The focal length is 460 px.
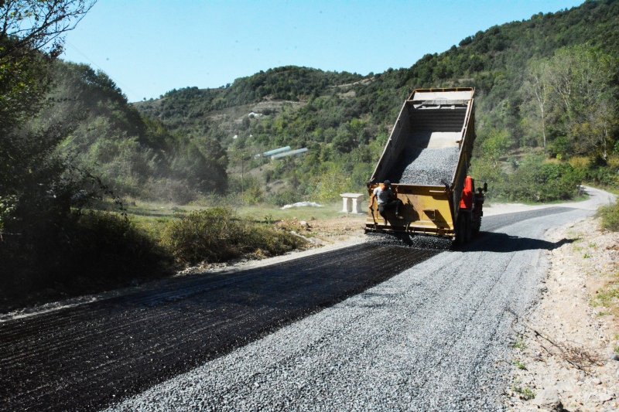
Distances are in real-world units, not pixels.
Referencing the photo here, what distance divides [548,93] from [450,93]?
45248 mm

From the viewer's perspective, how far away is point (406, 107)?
13492mm

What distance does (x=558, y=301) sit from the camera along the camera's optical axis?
24.0 feet

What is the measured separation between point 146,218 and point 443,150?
939 cm

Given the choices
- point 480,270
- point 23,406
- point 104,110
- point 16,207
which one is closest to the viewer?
point 23,406

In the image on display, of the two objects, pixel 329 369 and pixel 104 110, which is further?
pixel 104 110

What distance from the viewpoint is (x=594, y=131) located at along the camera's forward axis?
43.7 meters

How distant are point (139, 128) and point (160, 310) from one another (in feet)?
142

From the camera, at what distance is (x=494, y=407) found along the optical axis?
3.91m

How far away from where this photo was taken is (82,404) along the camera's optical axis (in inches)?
146

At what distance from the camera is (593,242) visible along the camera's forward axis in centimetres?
1177

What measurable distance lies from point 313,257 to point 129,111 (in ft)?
135

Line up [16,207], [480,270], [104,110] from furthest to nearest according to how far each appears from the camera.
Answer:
[104,110]
[480,270]
[16,207]

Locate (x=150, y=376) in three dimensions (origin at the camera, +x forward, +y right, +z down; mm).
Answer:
(4234, -1478, 1590)

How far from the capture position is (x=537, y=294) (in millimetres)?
7641

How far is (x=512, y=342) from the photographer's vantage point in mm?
5355

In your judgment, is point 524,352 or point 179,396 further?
point 524,352

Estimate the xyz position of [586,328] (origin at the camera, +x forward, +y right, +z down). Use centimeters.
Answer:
(604, 368, 162)

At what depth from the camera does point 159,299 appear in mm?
6758

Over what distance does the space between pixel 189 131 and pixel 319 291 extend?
7114 centimetres

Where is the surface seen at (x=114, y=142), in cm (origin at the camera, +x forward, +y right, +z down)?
(3581, -1530, -499)

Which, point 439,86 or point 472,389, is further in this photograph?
point 439,86

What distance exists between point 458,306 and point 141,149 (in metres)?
38.2
